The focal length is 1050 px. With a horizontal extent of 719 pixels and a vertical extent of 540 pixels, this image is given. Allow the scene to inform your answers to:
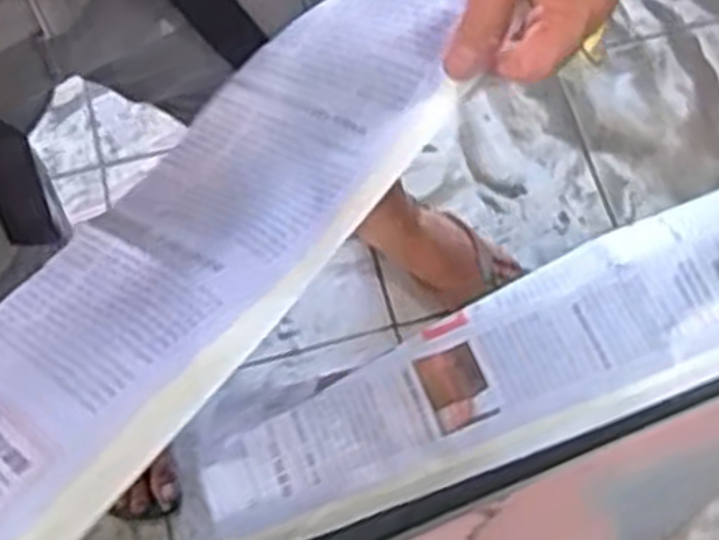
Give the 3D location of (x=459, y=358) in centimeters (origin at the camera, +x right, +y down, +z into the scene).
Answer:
(5.9, 5.1, 62.0)

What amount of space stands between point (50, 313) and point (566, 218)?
0.917 metres

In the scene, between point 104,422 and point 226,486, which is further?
point 226,486

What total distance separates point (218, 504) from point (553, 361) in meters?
0.204

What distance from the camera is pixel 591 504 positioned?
545 mm

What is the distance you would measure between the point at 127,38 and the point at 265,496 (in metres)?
0.285

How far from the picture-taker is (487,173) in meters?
1.359

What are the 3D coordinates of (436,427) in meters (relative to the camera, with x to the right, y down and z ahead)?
(0.044, 0.088, 0.599)

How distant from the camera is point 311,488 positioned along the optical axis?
586 millimetres

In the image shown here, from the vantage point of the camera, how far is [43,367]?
491mm

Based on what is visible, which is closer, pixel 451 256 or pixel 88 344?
pixel 88 344

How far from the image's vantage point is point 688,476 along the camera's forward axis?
1.801 ft

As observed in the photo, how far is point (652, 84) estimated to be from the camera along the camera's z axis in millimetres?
1397

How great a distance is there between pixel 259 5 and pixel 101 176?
0.753m

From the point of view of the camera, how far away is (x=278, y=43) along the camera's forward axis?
60.6cm

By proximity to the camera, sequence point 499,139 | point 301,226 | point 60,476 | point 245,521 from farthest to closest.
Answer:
1. point 499,139
2. point 245,521
3. point 301,226
4. point 60,476

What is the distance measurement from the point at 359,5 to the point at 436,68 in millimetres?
80

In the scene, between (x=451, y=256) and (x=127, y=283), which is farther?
(x=451, y=256)

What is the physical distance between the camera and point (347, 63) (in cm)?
55.8

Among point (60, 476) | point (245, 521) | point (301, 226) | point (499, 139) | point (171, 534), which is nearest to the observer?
point (60, 476)

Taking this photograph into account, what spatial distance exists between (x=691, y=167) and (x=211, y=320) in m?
1.028

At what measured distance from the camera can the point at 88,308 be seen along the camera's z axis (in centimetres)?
51.8

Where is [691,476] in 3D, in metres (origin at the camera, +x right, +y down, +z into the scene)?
(0.174, 0.107, 0.549)
